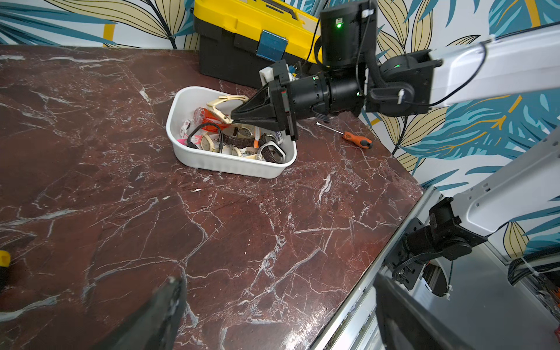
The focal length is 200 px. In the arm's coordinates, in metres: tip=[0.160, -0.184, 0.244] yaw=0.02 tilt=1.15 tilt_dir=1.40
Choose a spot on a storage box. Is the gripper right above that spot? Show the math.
Storage box: pixel (229, 165)
Where the gripper would land: (211, 314)
Offset right in the image: about -0.015 m, ignoring height (the point only appears right of the landing spot because of the viewpoint)
Offset up in the image: about 0.219 m
Image right, in the arm's axes = (cos(yaw), sin(yaw)) = (cos(0.02), sin(0.02)) = (1.000, 0.020)
Image up, in the arm's axes = (-sin(yaw), cos(yaw)) = (-0.020, 1.000)
Move = offset right * image right + offset up * image up = -0.015 * (1.000, 0.020) + 0.219 * (-0.020, 1.000) = (-0.019, 0.219) m
Target = tip + move = (0.160, -0.184) + (-0.019, 0.219) = (0.141, 0.035) m
Distance to move = sqrt((-0.019)^2 + 0.219^2) = 0.220 m
Lined up (within 0.02 m)? 0.220 >= 0.02, so no
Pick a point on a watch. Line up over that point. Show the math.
Watch: pixel (225, 99)
Where the gripper would land: (211, 314)
Offset right in the image: about -0.049 m, ignoring height (the point only appears right of the landing spot because of the viewpoint)
Offset up in the image: about 0.306 m
Image right, in the arm's axes = (cos(yaw), sin(yaw)) = (cos(0.02), sin(0.02)) = (1.000, 0.020)
Image up, in the arm's axes = (-sin(yaw), cos(yaw)) = (-0.020, 1.000)
Move = offset right * image right + offset up * image up = -0.049 * (1.000, 0.020) + 0.306 * (-0.020, 1.000) = (-0.055, 0.305) m
Target = tip + move = (0.160, -0.184) + (-0.055, 0.305) = (0.105, 0.121) m
Distance to move = sqrt((-0.055)^2 + 0.305^2) = 0.310 m
Lined up to begin with (within 0.02 m)? 0.310 >= 0.02, so no
